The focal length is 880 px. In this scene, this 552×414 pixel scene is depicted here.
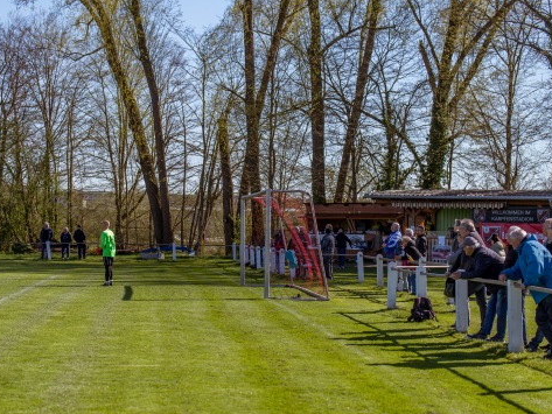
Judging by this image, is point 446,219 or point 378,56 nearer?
point 446,219

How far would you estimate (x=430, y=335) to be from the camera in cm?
1232

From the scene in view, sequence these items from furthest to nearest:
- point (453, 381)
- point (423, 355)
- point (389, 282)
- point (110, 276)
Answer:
1. point (110, 276)
2. point (389, 282)
3. point (423, 355)
4. point (453, 381)

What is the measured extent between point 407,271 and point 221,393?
12.0 metres

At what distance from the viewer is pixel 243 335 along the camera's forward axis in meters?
11.6

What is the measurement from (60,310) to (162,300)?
288cm

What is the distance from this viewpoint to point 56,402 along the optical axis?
7.05m

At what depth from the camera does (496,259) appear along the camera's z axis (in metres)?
12.4

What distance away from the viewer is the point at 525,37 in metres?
34.8

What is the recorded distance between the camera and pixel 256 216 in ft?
89.1

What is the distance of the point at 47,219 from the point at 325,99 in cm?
1678

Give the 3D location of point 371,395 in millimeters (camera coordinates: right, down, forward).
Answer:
(830, 1640, 7618)

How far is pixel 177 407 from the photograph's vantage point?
6.98 m

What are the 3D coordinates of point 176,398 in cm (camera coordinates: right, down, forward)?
(-83, 160, 734)

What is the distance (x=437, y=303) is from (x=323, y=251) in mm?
6792

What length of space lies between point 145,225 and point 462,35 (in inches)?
1038

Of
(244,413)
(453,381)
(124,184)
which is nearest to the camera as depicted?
(244,413)

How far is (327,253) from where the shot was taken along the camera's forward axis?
24161 millimetres

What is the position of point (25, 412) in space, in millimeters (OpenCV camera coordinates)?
(-1924, 1575, 6697)

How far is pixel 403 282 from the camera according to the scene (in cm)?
2059

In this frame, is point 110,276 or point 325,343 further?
point 110,276

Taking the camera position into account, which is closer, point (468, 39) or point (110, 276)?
point (110, 276)

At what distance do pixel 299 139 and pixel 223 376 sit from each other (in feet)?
107
